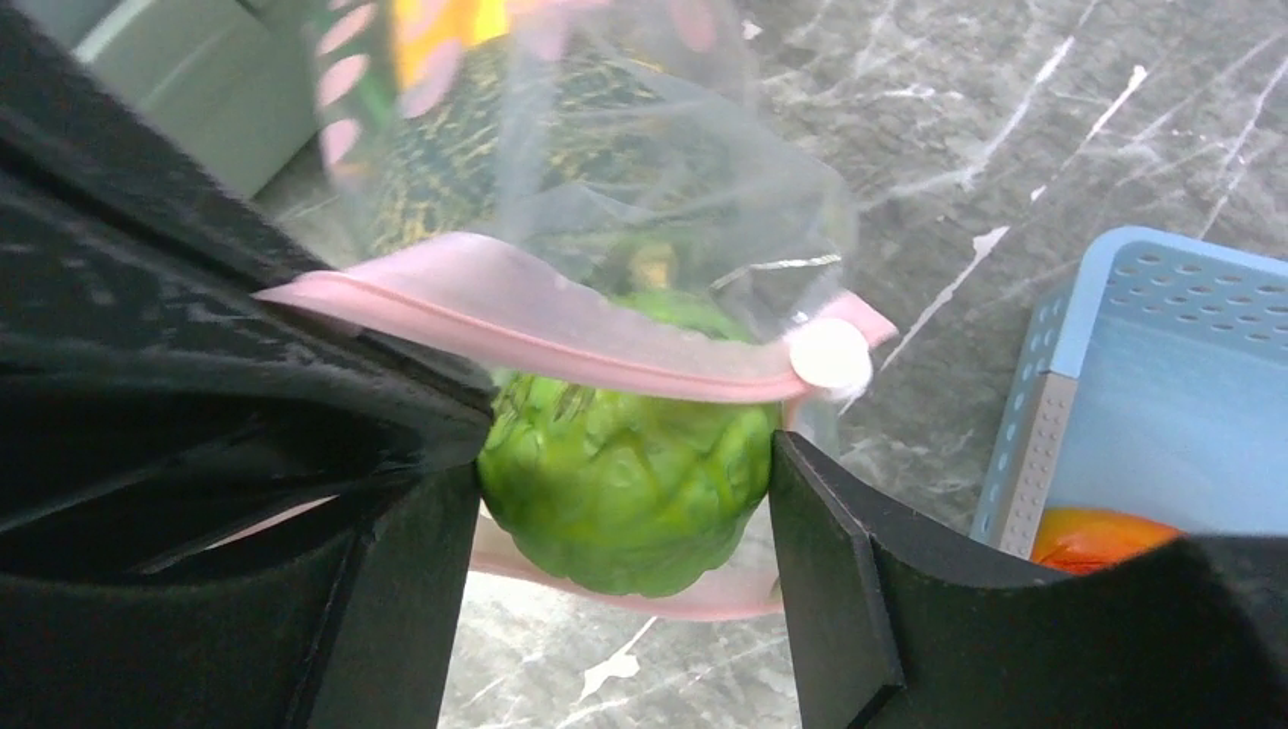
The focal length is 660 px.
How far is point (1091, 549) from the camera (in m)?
0.279
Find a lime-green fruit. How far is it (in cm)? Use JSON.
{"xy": [623, 477], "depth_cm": 12.3}
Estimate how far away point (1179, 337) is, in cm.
32.0
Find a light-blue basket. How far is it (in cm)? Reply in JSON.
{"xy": [1142, 433], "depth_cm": 31.7}
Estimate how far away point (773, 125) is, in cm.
36.7
